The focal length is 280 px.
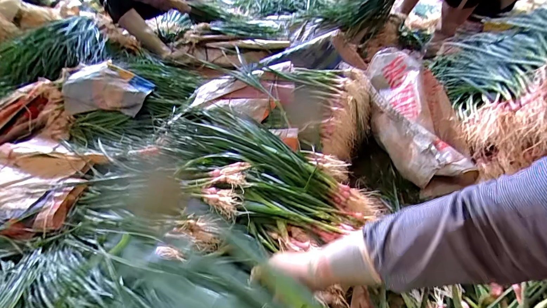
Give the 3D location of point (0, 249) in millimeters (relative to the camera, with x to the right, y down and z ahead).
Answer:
(-622, 218, 631)

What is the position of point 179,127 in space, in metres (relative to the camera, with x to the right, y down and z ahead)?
(-0.268, -0.075, 0.789)

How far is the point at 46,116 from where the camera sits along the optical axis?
3.877 ft

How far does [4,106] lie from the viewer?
1115 mm

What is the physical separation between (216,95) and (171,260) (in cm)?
52.3

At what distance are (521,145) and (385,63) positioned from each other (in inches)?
16.87

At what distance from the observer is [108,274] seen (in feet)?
1.614

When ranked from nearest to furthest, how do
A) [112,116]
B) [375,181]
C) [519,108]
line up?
[519,108], [375,181], [112,116]

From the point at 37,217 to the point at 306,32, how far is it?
1.667 m

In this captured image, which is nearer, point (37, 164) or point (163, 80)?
point (37, 164)

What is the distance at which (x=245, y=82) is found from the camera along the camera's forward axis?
2.775 ft

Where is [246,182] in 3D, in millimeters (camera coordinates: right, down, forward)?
(-56, 58, 572)

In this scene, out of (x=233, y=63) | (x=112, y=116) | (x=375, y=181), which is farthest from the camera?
(x=233, y=63)

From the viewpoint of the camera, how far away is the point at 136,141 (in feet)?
3.189

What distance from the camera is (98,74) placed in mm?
1140

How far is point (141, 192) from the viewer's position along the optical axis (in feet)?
2.104

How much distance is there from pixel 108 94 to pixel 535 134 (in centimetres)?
129.1

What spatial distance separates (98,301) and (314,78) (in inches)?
28.18

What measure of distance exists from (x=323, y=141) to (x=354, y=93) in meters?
0.157

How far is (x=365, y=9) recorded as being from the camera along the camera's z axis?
5.704 ft

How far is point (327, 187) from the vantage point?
61.8 centimetres

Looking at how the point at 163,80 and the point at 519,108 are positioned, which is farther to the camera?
the point at 163,80

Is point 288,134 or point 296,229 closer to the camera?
point 296,229
